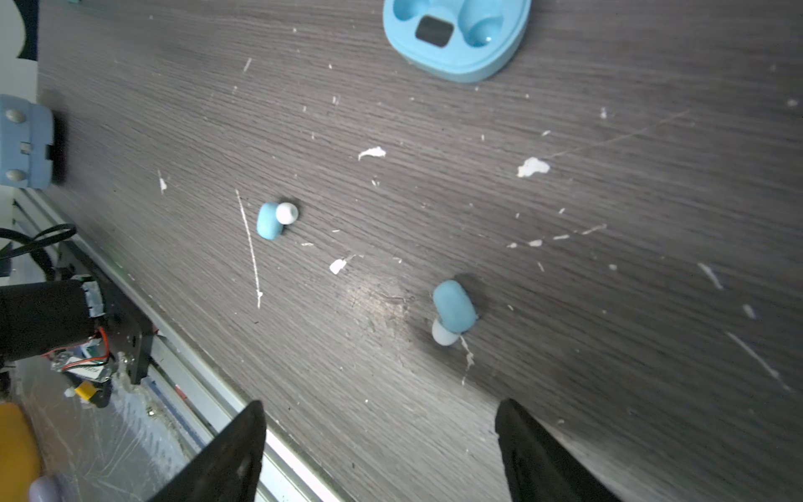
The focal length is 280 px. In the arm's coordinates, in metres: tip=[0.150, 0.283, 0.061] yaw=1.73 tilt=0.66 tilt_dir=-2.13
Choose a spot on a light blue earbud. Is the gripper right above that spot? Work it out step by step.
Light blue earbud: pixel (454, 311)
Spot straight below the gripper: (432, 358)
Gap right in the picture: about 0.013 m
Gap up in the picture: about 0.026 m
Picture right, in the arm's axes = (cos(yaw), sin(yaw)) = (cos(1.73), sin(1.73)) = (-0.159, 0.987)
Picture up, in the arm's axes = (-sin(yaw), cos(yaw)) = (-0.987, -0.159)
Move = gap right * picture right + gap up * picture up = 0.013 * (-0.159, 0.987) + 0.026 * (-0.987, -0.159) = (-0.028, 0.009) m
Target = tip + move = (0.150, 0.283) + (-0.028, 0.009) = (0.122, 0.292) m
Length of the move = sqrt((-0.028)^2 + 0.009^2) = 0.029 m
Lined up (within 0.02 m)? 0.029 >= 0.02, so no
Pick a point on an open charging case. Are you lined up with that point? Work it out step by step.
Open charging case: pixel (456, 39)
Spot straight below the gripper: (432, 358)
Gap right in the picture: about 0.016 m
Gap up in the picture: about 0.126 m
Picture right, in the arm's axes = (cos(yaw), sin(yaw)) = (cos(1.73), sin(1.73)) = (-0.159, 0.987)
Picture up, in the arm's axes = (-sin(yaw), cos(yaw)) = (-0.987, -0.159)
Move = gap right * picture right + gap up * picture up = 0.016 * (-0.159, 0.987) + 0.126 * (-0.987, -0.159) = (-0.127, -0.004) m
Target = tip + move = (0.150, 0.283) + (-0.127, -0.004) = (0.023, 0.279) m
Length of the move = sqrt((-0.127)^2 + (-0.004)^2) = 0.127 m
Lined up (within 0.02 m)? 0.127 >= 0.02, so no
